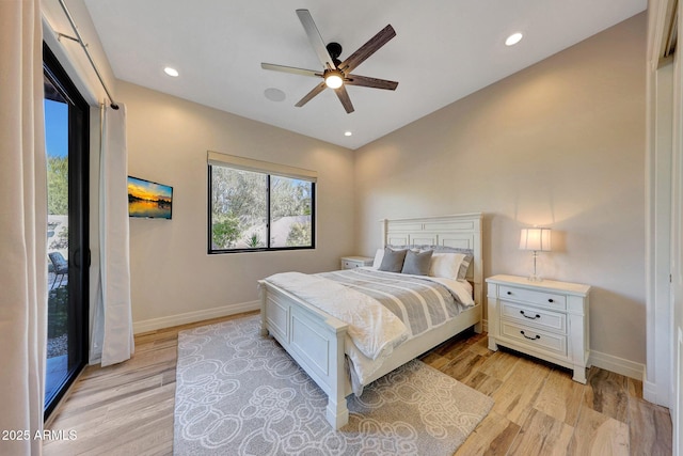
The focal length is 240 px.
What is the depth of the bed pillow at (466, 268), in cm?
298.4
